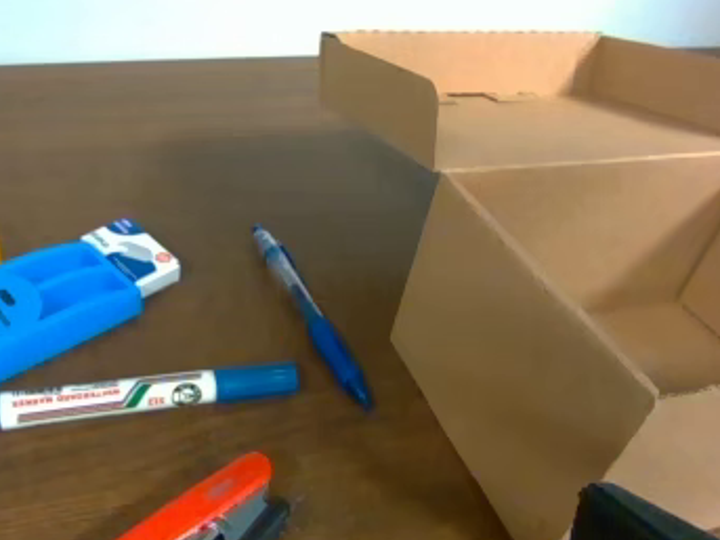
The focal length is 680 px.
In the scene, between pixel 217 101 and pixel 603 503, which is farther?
pixel 217 101

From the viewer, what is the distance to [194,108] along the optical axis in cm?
53.3

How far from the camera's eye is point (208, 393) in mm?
296

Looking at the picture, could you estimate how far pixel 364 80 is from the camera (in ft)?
1.182

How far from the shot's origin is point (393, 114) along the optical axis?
341 mm

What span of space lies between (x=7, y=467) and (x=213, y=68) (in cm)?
42.9

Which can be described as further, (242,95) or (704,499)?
(242,95)

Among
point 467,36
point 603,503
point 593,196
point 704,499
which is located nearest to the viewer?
point 603,503

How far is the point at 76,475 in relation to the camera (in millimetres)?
262

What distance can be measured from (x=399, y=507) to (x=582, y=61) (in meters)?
0.323

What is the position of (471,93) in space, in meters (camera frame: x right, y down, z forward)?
(0.067, -0.110, 0.444)

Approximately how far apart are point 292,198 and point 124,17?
257 millimetres

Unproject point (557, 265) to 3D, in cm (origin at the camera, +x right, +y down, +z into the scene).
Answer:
(10.1, -0.2, 37.7)

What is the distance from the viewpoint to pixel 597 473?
0.774 feet

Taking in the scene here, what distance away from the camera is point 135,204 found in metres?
0.415

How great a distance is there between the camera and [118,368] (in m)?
0.310

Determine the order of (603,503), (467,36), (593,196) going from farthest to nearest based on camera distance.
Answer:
(467,36), (593,196), (603,503)

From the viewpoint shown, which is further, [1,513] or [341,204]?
[341,204]

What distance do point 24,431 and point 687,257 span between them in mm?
361

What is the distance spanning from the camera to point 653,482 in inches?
9.82

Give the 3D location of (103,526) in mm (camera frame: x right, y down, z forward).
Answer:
(-98, 99, 248)

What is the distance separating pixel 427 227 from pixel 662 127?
17.9 cm

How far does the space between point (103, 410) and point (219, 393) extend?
0.167 feet
